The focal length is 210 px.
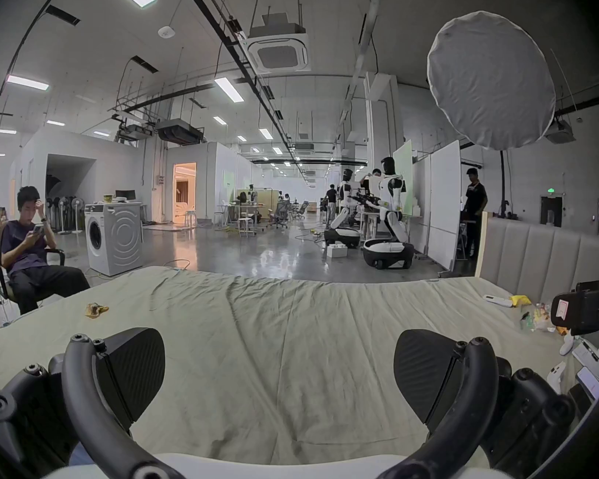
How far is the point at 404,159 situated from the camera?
12.007ft

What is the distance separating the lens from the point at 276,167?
7.33m

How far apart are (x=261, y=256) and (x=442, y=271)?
9.065 feet

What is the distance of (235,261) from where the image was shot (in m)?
3.09

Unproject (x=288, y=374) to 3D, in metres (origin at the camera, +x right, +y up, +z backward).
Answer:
(-0.018, -0.299, -0.403)

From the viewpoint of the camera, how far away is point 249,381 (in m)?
0.37

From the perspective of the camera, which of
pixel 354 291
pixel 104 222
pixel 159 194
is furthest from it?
pixel 159 194

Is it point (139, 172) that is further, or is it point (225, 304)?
point (139, 172)

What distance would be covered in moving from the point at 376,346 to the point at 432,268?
281.8 centimetres

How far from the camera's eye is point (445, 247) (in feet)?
8.37

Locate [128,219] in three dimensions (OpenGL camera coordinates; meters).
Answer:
(-1.999, 0.208, -1.899)

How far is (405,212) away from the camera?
3.51 m

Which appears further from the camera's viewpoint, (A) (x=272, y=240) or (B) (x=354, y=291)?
(A) (x=272, y=240)

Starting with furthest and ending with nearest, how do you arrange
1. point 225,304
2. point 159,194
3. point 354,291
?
point 159,194 → point 354,291 → point 225,304

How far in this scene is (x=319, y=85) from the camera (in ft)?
17.98

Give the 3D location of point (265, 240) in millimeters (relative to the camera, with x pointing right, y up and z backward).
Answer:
(-774, -23, -4685)

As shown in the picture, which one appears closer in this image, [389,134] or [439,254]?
[439,254]

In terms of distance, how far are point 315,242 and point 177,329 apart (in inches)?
164.01

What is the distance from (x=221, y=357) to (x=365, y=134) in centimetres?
771.5

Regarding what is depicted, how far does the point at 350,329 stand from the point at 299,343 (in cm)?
17.0

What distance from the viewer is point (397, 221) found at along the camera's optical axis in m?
2.75

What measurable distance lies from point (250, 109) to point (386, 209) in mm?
6245

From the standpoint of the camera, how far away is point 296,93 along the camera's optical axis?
19.494 ft
